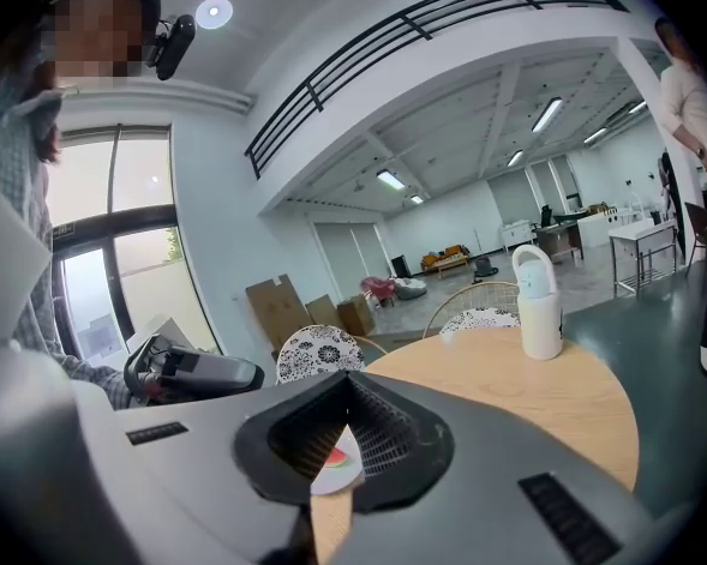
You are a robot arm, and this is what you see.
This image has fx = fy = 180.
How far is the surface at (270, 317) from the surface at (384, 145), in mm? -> 2731 mm
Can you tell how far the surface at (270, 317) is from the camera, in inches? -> 85.7 in
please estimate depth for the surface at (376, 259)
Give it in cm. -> 518.7 cm
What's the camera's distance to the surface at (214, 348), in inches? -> 77.5 in
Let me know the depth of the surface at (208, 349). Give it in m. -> 1.915 m
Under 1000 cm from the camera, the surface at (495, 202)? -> yes
